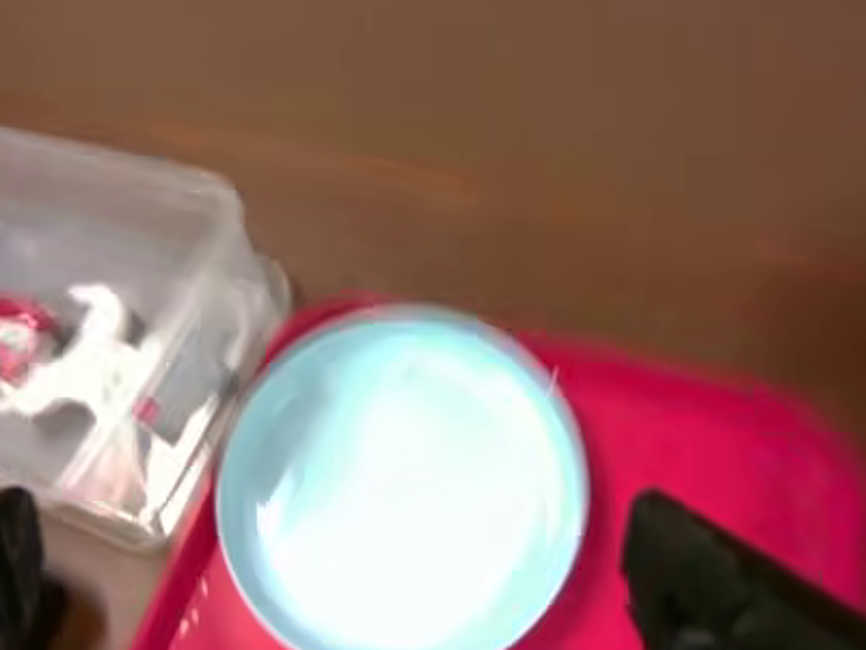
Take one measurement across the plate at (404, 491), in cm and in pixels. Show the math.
Real size ≈ 18.6 cm
Edge pixels: (219, 480), (586, 480)
Size in pixels = 586 − 219 = 367 px
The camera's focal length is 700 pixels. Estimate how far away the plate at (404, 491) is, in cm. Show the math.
Depth = focal length × real size ÷ size in pixels = 700 × 18.6 ÷ 367 = 35.5 cm
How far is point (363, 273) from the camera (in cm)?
45.1
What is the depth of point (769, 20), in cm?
30.3
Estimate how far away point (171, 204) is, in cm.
40.7
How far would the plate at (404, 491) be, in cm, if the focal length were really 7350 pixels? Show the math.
Depth = focal length × real size ÷ size in pixels = 7350 × 18.6 ÷ 367 = 372.5 cm
